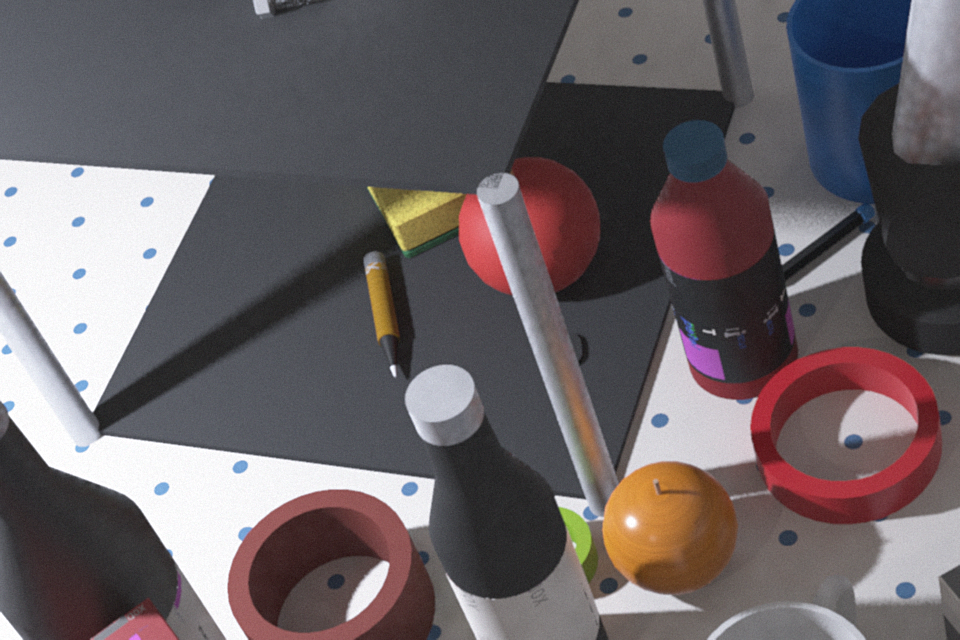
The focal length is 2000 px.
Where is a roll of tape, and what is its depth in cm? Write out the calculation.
Position in the image: (861, 492)
Opposite edges: (753, 447), (939, 424)
Apparent span = sqrt((939 - 753)^2 + (447 - 424)^2) = 187 px
True span ≈ 9.5 cm
Depth = focal length * true span / apparent span = 2000 * 9.5 / 187 = 101.6 cm
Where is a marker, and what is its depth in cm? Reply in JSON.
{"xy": [383, 307], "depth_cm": 117.4}
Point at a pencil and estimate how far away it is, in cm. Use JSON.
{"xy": [828, 240], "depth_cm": 113.6}
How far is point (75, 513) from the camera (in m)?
0.856
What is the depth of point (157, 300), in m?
1.242
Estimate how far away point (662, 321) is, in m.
1.133
